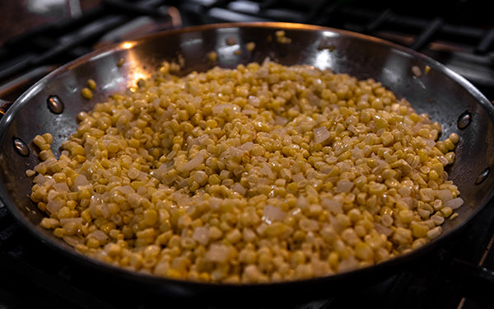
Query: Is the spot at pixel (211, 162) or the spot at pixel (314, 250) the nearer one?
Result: spot at pixel (314, 250)
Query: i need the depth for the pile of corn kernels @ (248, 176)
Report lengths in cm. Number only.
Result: 38.2
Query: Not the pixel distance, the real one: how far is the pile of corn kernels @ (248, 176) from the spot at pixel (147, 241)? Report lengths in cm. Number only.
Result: 7.4
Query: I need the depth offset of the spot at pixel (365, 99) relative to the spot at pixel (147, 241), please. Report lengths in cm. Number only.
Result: 11.3
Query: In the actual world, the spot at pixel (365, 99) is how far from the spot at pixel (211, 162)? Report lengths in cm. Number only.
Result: 13.9
